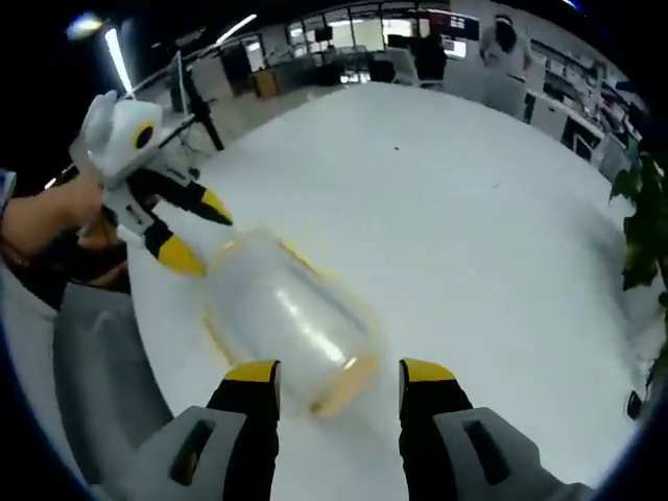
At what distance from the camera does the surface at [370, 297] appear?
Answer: Roughly 240 millimeters
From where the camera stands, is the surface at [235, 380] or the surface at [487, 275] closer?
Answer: The surface at [235, 380]
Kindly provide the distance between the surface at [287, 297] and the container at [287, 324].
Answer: Roughly 33 millimeters
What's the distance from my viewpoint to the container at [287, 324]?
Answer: Roughly 237 millimeters
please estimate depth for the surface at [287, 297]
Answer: Roughly 255 millimeters
